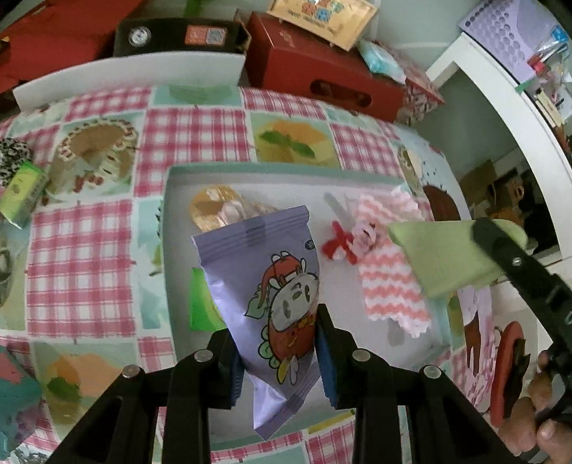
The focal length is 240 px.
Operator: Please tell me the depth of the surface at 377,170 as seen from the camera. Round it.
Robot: It's 33 centimetres away.
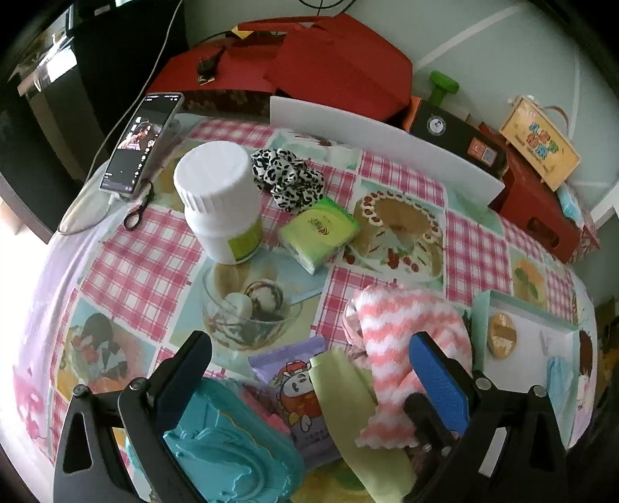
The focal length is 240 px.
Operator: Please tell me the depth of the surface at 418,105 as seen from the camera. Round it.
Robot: It's 24 centimetres away.
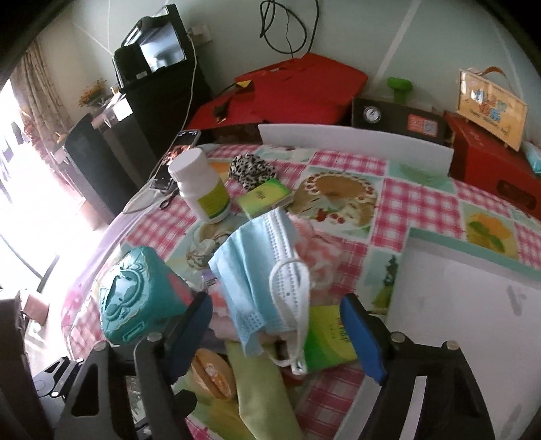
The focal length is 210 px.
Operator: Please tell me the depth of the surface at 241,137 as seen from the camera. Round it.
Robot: It's 61 centimetres away.
